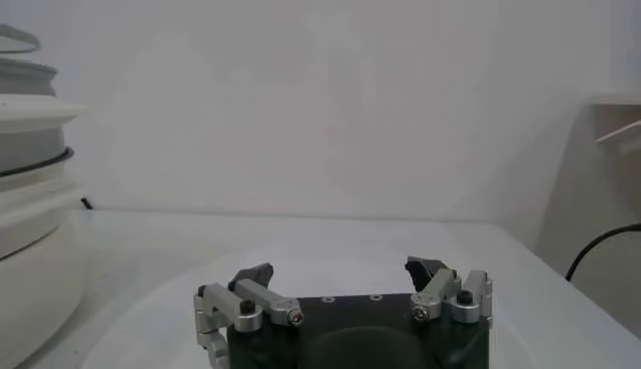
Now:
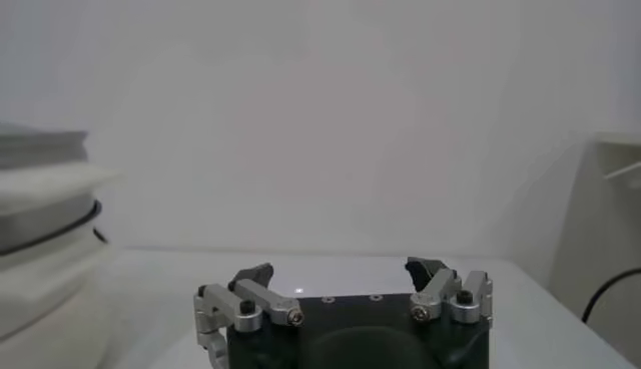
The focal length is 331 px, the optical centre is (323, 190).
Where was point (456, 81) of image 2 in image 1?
[450, 38]
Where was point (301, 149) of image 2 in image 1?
[290, 109]
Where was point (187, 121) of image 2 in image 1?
[171, 78]
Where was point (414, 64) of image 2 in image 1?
[407, 19]
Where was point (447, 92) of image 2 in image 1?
[440, 50]
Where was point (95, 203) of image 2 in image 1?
[67, 149]
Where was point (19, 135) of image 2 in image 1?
out of view
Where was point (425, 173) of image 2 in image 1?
[415, 136]
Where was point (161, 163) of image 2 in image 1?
[145, 122]
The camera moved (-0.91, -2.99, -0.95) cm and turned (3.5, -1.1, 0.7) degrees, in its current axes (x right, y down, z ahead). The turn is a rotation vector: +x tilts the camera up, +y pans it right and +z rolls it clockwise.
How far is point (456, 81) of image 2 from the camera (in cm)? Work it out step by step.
Match in image 1: (450, 38)
Lens distortion: small
Without the rotation = (450, 38) rotated by (-3.5, 1.1, -0.7) degrees = (452, 59)
Shift in y = 59 − 81 = -22 px
Pixels from centre = 59 − 190 = -131 px
Depth = (focal length × move down − pixels from centre × move ahead) ÷ shift = (331 × (-2.99) − (-131) × (-0.95)) ÷ (-22) = (-989.69 − 124.45) ÷ (-22) = -1114.14 ÷ (-22) = 50.6 cm
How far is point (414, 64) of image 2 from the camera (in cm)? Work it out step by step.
Match in image 1: (407, 19)
Lens distortion: small
Without the rotation = (407, 19) rotated by (-3.5, 1.1, -0.7) degrees = (409, 42)
Shift in y = 42 − 64 = -22 px
Pixels from centre = 42 − 190 = -148 px
Depth = (focal length × move down − pixels from centre × move ahead) ÷ shift = (331 × (-2.99) − (-148) × (-0.95)) ÷ (-22) = (-989.69 − 140.6) ÷ (-22) = -1130.29 ÷ (-22) = 51.4 cm
